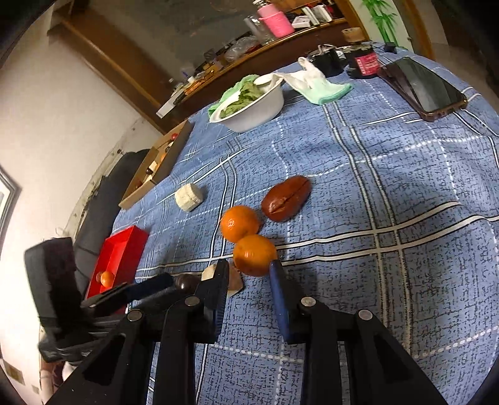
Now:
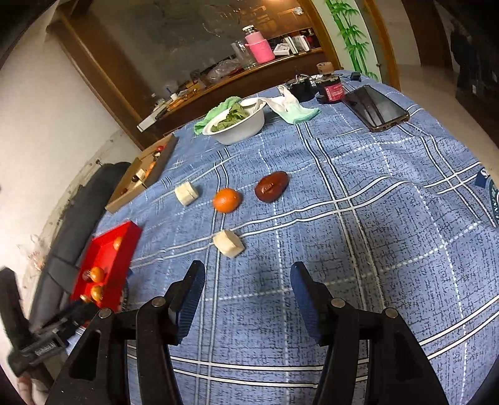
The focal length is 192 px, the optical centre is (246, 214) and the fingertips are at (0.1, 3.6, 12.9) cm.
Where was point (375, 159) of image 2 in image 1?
[434, 165]
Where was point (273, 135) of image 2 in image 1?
[294, 120]
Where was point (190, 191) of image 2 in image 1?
[190, 196]
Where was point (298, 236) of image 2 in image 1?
[315, 286]
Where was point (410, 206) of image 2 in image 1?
[479, 260]
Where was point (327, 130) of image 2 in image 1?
[364, 113]
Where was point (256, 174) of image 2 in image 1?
[270, 174]
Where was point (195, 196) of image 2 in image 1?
[197, 201]
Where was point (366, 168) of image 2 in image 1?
[422, 177]
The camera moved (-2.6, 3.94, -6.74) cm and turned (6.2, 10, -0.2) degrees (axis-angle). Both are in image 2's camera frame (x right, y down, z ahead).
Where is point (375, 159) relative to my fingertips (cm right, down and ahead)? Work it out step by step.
Match in image 1: (434, 165)
Lens distortion: significant, but it mostly cancels in the depth
Without the rotation = (434, 165) rotated by (-6.2, -10, 0.2) degrees = (375, 192)
Disparity in y = 192 - 159 = 33 px
Pixels from centre = 192 - 214 = -22 px
Depth = (focal length × move down - pixels from centre × move ahead) / disparity = (192 × 3.94 - (-22) × (-6.74)) / 33 = (756.48 - 148.28) / 33 = 608.2 / 33 = 18.4 cm
Right of the camera ≈ 15.3 cm
Down from the camera ≈ -6.6 cm
Offset = (right, down, depth) - fingertips = (15.3, -6.6, 18.4) - (0.1, 3.6, 12.9) = (15.2, -10.2, 5.5) cm
Is that point where the fingertips would close? no
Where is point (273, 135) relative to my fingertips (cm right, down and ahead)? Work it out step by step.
Match in image 1: (294, 120)
Lens distortion: too large to triangulate
Depth ≈ 31.5 cm
Right of the camera ≈ 4.8 cm
Down from the camera ≈ -13.9 cm
Offset = (right, down, depth) - fingertips = (4.8, -13.9, 31.5) - (0.1, 3.6, 12.9) = (4.7, -17.5, 18.6) cm
Is that point where the fingertips would close? no
